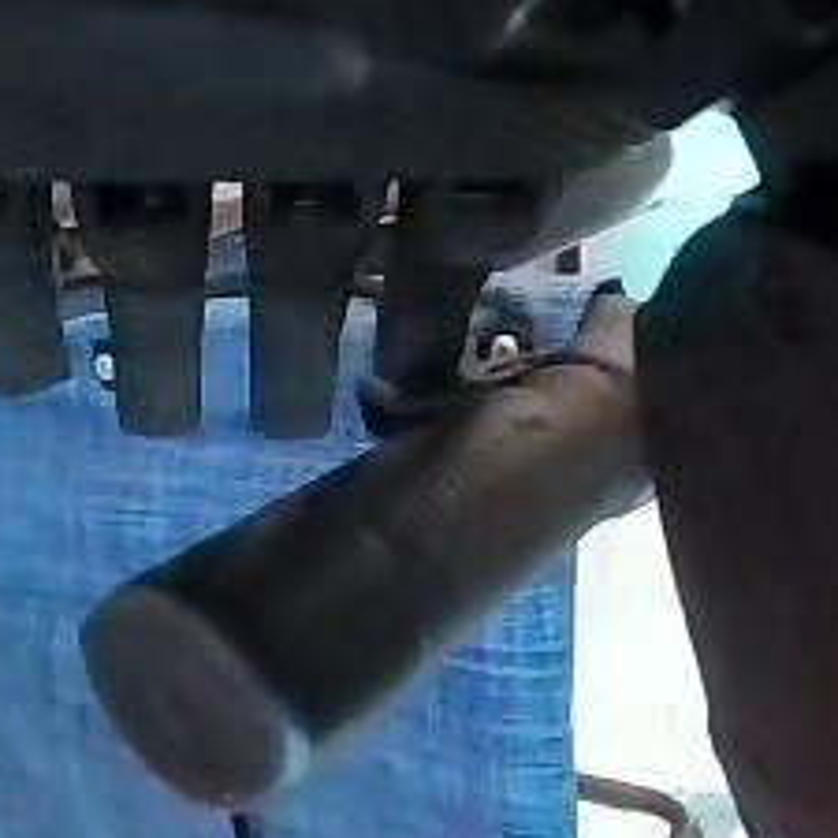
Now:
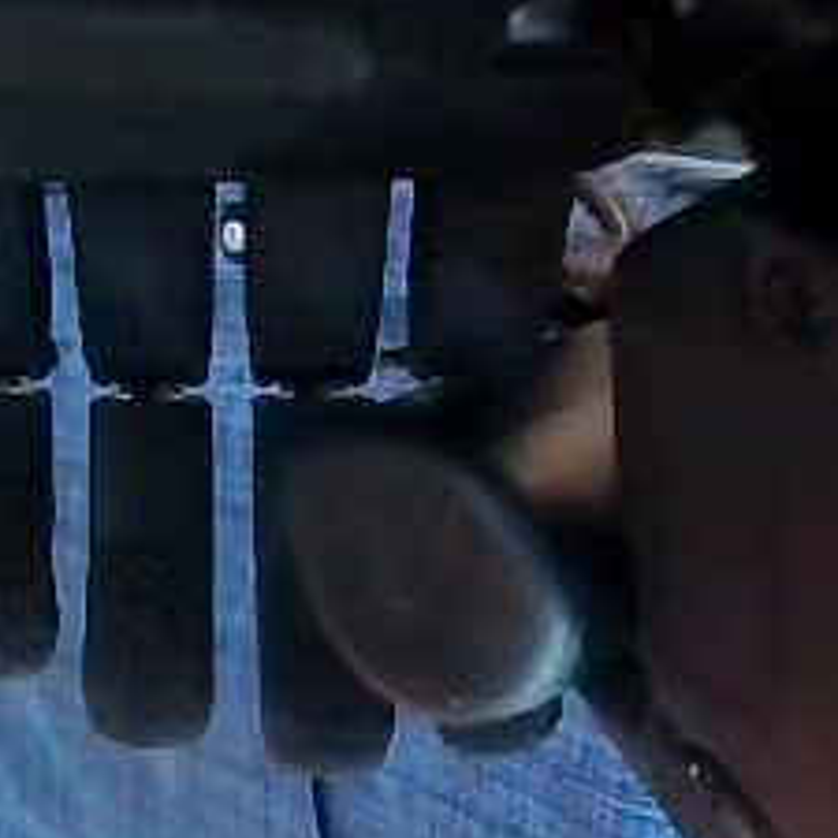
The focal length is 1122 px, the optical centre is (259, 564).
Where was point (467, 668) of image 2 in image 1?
moved
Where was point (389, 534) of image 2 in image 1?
moved
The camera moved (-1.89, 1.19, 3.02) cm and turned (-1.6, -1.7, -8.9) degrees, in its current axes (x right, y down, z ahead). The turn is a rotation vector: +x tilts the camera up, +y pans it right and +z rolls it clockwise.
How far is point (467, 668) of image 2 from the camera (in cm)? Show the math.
In image 1: it moved, so can't triangulate
Depth ~ 9.9 cm
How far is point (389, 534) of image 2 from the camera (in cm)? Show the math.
In image 1: it moved, so can't triangulate
Depth ~ 10.1 cm
